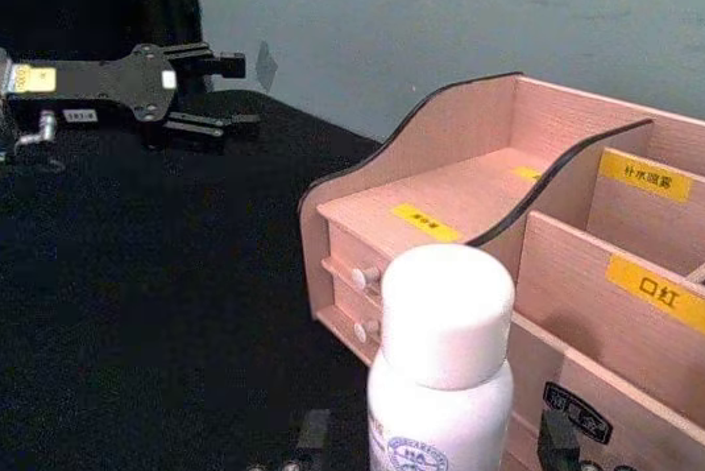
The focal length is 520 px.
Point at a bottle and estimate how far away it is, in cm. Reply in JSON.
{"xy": [439, 379], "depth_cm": 13.3}
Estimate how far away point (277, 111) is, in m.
0.756
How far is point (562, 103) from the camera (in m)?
0.353
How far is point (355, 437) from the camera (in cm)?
26.9
